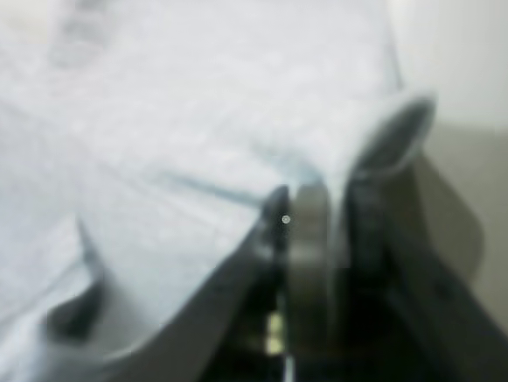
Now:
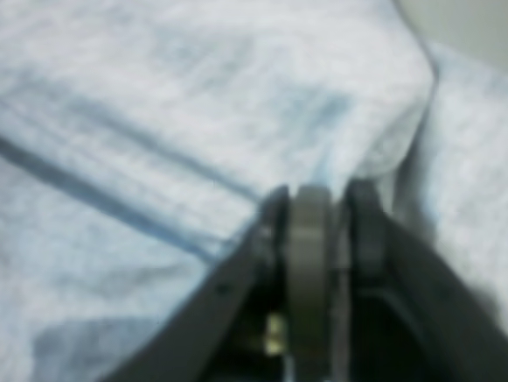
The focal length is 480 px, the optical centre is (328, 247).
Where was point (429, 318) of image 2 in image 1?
on the gripper
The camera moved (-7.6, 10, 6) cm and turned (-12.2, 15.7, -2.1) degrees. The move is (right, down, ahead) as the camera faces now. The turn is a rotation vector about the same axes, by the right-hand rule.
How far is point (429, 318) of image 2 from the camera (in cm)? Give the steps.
Same point in image 1: it moves with the camera, so can't triangulate
Estimated depth ~ 7.5 cm
